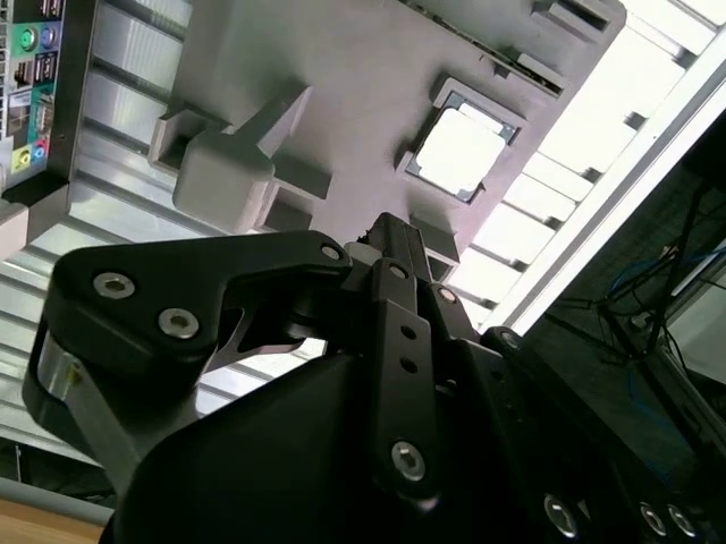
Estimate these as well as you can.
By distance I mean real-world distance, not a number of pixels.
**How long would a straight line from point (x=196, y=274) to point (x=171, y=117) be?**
0.199m

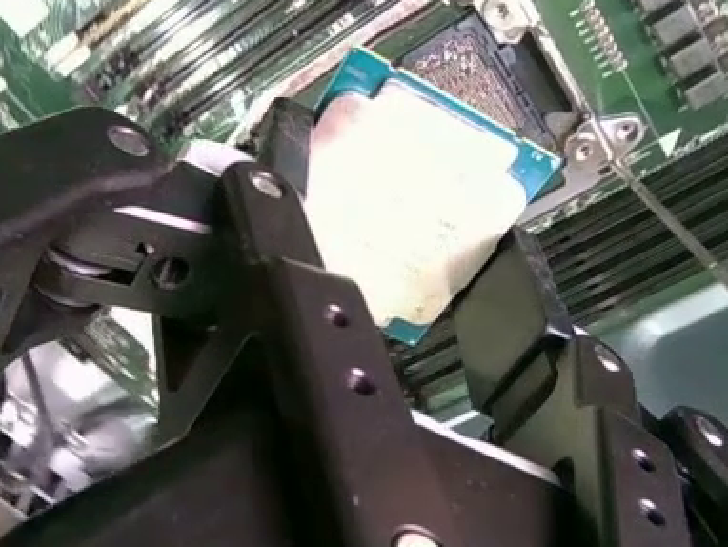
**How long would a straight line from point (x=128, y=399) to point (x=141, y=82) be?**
0.144m

